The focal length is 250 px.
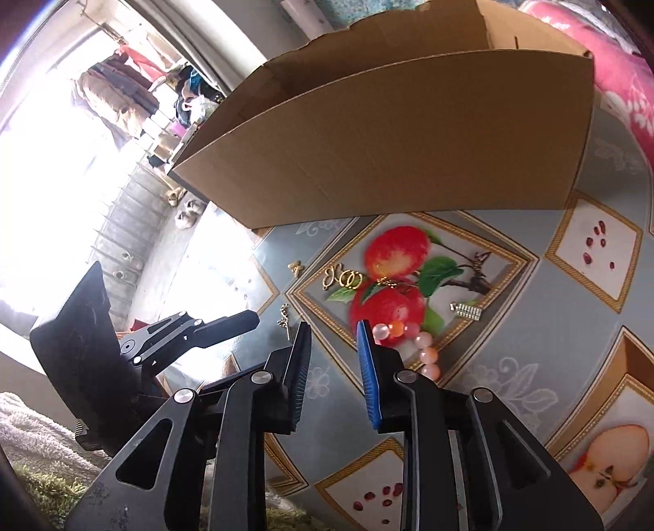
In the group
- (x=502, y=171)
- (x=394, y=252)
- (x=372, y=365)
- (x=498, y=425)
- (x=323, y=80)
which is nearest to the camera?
(x=498, y=425)

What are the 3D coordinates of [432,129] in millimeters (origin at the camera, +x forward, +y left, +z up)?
(113, -53, 75)

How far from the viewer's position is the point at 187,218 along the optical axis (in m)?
1.57

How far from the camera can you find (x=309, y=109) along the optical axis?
117 millimetres

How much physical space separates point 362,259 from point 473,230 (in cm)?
8.8

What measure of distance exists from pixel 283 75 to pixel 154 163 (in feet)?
6.46

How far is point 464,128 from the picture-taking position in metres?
0.10

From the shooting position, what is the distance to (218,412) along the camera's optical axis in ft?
0.21

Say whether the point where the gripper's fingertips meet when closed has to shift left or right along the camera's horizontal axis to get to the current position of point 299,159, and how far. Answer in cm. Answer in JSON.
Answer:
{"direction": "left", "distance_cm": 2.5}

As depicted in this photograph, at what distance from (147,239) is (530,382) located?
276.6cm

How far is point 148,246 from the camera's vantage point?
2010 mm

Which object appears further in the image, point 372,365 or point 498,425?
point 372,365

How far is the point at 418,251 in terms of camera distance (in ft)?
0.57

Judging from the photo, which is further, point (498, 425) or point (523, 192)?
point (523, 192)

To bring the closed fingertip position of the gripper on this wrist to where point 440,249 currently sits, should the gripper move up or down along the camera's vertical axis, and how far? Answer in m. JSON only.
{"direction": "up", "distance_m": 0.050}

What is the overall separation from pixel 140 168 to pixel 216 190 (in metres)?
2.57

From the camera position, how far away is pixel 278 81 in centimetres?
28.9

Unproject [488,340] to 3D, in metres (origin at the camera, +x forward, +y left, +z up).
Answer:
(0.126, -0.093, -0.043)

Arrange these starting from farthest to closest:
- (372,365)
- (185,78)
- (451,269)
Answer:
(185,78)
(451,269)
(372,365)

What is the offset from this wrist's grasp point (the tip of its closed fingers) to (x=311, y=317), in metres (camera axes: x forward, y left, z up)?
(0.067, 0.019, -0.002)

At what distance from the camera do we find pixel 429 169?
0.14 meters

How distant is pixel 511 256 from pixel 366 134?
0.12 metres

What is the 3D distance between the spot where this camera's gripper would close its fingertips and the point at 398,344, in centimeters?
4.9

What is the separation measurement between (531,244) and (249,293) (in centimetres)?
25.1

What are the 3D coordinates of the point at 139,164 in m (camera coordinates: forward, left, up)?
(1.774, 1.931, 1.040)

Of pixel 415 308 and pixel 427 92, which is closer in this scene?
pixel 427 92

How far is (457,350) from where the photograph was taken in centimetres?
13.4
